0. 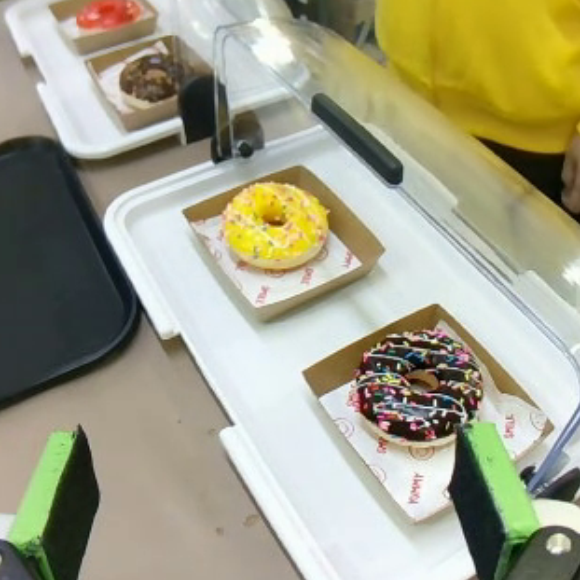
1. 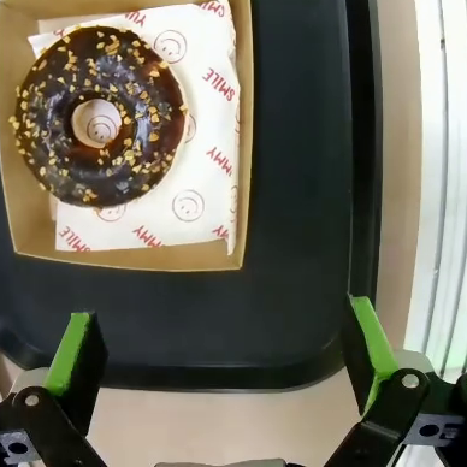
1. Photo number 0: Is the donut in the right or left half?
right
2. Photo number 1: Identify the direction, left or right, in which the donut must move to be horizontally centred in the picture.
right
